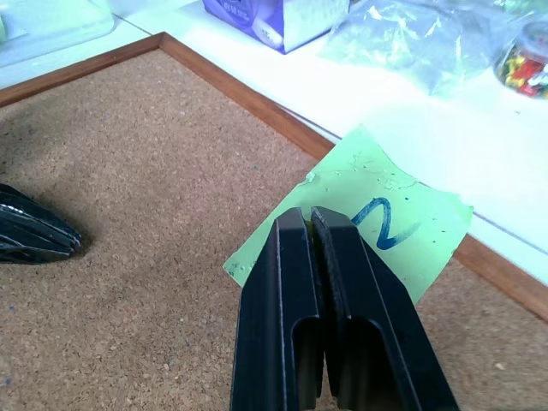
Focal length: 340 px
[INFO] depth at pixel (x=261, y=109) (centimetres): 24
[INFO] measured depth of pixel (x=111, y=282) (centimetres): 16
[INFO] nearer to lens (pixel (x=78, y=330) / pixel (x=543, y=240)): pixel (x=78, y=330)
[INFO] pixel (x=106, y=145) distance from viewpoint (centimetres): 22
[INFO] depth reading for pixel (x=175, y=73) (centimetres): 27
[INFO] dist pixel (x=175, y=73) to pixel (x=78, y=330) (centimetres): 21
